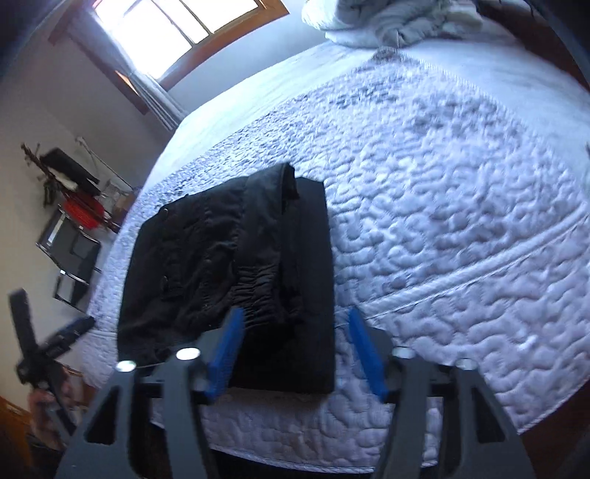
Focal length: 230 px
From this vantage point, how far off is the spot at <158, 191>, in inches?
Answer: 28.4
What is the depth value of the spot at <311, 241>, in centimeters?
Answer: 21.0
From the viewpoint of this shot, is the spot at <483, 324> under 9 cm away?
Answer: No.
